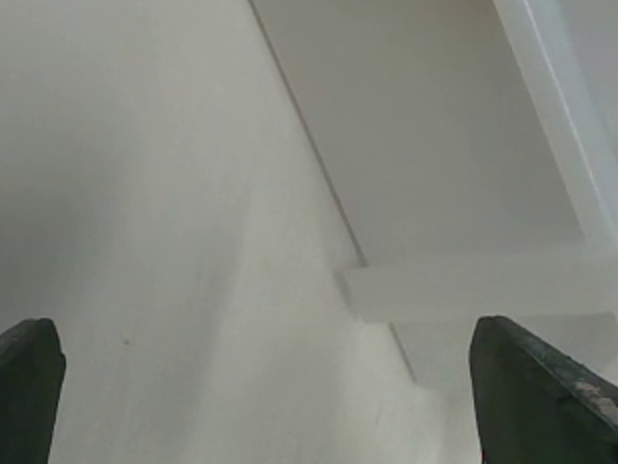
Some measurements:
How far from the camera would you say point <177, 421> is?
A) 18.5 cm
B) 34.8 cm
A)
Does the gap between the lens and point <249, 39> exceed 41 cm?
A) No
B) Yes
A)
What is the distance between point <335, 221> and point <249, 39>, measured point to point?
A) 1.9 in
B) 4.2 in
A)
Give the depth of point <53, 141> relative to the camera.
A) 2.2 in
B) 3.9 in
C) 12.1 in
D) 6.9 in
D)
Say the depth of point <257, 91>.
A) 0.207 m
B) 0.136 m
A)
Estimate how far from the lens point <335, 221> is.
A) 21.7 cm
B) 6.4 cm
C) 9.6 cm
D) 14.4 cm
A)
